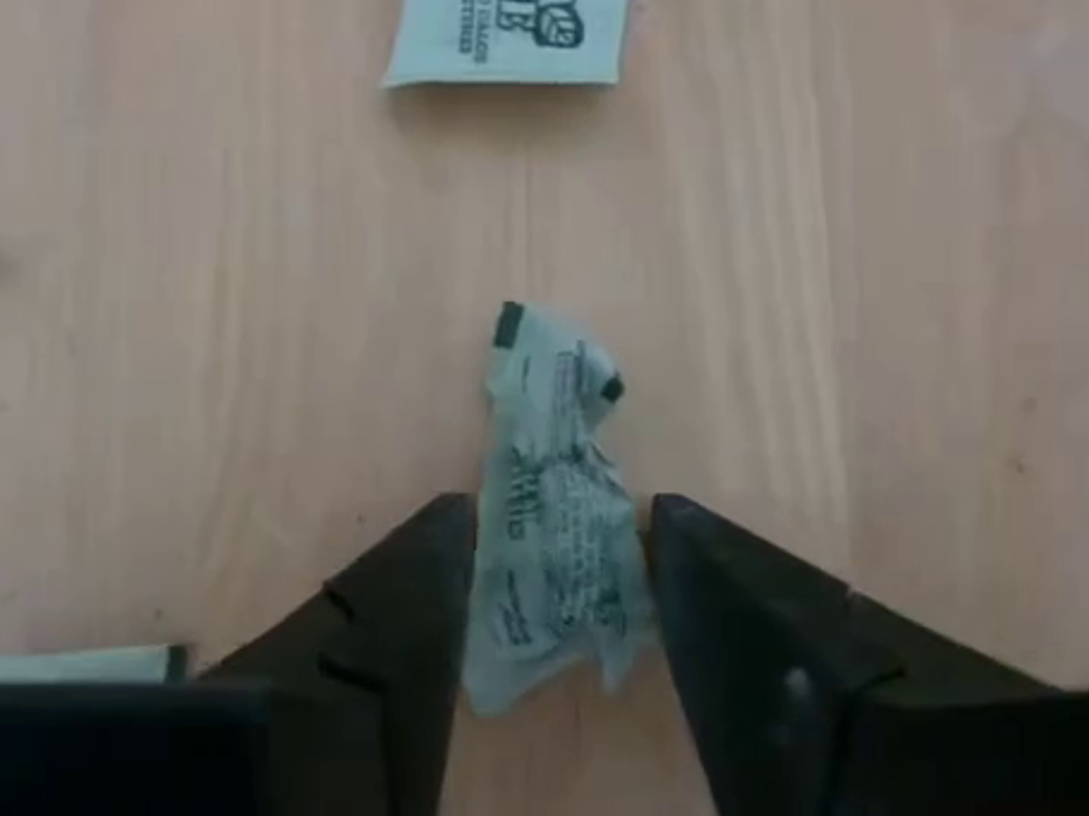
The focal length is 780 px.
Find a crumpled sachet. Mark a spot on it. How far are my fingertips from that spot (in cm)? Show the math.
Where the fingertips would meet: at (555, 522), depth ≈ 10.9 cm
Crumpled sachet: at (554, 475), depth ≈ 10.8 cm
Ahead = object depth − fingertip depth = 10.8 − 10.9 = -0.1 cm
Right of the fingertips ≈ 0.0 cm
Down from the fingertips ≈ -0.7 cm
Distance = √(ahead² + right² + down²) = √((-0.1)² + 0.0² + (-0.7)²) = 0.7 cm
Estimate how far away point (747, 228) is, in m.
0.120
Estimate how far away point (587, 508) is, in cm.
10.7
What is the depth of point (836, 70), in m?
0.124
